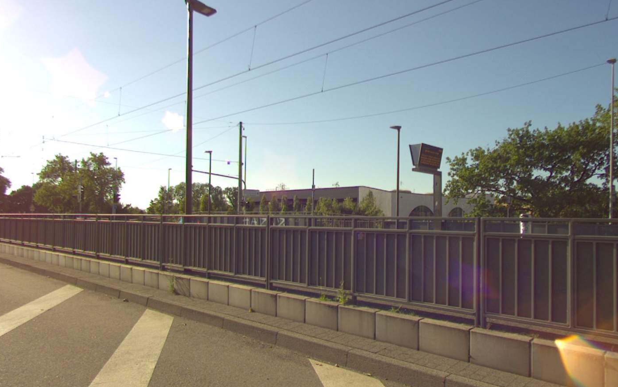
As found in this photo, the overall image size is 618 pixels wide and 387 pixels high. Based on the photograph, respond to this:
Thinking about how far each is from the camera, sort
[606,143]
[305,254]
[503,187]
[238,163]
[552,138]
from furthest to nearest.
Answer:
1. [238,163]
2. [503,187]
3. [552,138]
4. [606,143]
5. [305,254]

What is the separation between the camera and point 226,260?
6.40 meters

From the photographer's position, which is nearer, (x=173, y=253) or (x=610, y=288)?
(x=610, y=288)

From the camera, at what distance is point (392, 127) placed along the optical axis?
17.8 metres

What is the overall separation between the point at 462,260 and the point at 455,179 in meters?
31.9

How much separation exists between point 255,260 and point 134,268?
3.37 m

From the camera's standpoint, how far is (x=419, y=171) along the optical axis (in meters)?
16.0

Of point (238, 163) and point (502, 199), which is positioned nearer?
point (502, 199)

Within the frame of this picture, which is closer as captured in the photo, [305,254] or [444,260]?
[444,260]

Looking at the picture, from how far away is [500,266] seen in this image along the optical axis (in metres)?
3.72

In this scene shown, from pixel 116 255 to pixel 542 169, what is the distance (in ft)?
95.1

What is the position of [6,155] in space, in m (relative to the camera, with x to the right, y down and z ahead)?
(-23.38, -2.82, 34.53)

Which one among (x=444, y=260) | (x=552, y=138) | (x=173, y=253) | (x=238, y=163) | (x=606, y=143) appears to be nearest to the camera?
(x=444, y=260)

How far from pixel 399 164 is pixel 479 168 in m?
14.3

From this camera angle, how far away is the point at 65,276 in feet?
30.5

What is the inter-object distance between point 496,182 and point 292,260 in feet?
95.2

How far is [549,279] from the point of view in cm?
346

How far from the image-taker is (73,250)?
1048 cm

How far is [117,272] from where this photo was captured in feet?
28.2

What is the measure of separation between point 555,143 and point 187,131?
91.7ft

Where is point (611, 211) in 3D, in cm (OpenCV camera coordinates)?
(1702, 99, 2447)

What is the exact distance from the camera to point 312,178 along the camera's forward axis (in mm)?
21435

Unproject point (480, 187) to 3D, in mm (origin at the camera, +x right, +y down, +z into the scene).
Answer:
(13272, -413, 34008)
